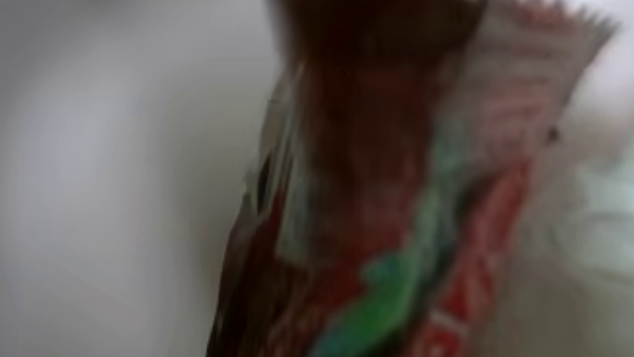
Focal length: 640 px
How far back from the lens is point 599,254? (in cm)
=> Around 9 centimetres.
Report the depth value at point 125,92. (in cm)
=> Approximately 10 centimetres.
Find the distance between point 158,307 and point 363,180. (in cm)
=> Around 5 centimetres.
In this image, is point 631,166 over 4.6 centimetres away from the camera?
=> yep
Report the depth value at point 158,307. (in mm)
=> That's 109 millimetres.
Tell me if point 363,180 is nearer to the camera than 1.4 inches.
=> nope
